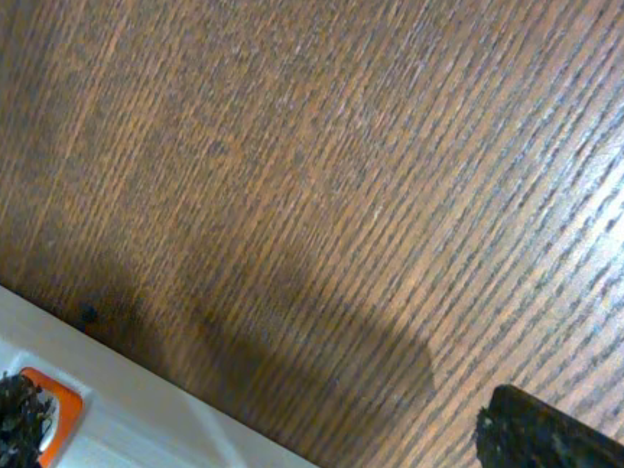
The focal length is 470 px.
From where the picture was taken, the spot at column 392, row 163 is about 10.6 centimeters away.
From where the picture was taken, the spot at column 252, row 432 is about 11.5 centimeters away.
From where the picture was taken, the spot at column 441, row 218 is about 10.8 centimeters away.
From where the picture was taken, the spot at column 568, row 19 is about 10.0 centimeters away.
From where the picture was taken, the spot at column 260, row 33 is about 10.1 centimeters away.
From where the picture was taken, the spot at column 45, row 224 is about 11.0 centimeters away.
